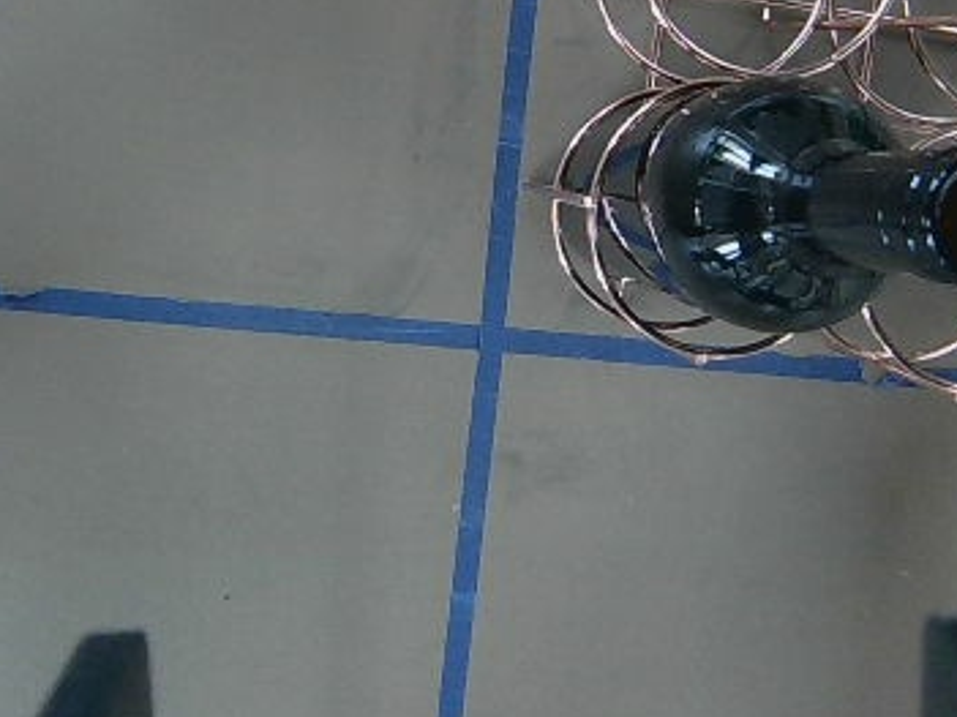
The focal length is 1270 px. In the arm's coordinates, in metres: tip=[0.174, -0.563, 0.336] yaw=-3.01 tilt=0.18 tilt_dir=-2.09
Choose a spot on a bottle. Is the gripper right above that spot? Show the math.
Bottle: at (764, 197)
Spot straight below the gripper: (376, 362)
Error right in the image: about 0.091 m
Error up in the image: about 0.059 m
Image right, in the arm's axes = (cos(yaw), sin(yaw)) = (cos(-3.01), sin(-3.01)) = (-0.991, -0.131)
Image up, in the arm's axes = (-sin(yaw), cos(yaw)) = (0.131, -0.991)
Move = error right * image right + error up * image up = 0.091 * (-0.991, -0.131) + 0.059 * (0.131, -0.991) = (-0.082, -0.070) m
Target = tip + move = (0.174, -0.563) + (-0.082, -0.070) = (0.092, -0.633) m
Length of the move = sqrt((-0.082)^2 + (-0.070)^2) = 0.108 m
Lined up (within 0.02 m)? 0.108 >= 0.02, so no
